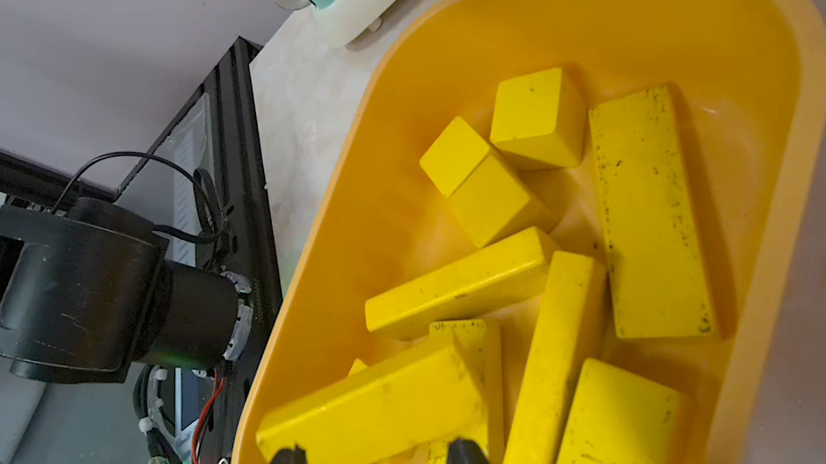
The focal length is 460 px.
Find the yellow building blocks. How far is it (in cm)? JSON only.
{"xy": [645, 212], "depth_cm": 17.1}
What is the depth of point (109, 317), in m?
0.23
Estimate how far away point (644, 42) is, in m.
0.17
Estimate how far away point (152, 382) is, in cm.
38.2
